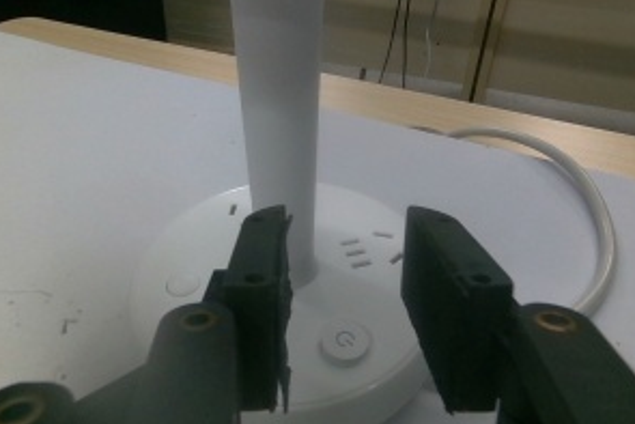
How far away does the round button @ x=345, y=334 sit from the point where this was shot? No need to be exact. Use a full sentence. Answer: The camera sees the round button @ x=345, y=334 at a depth of 6 inches.
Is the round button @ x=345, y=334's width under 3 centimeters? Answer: yes
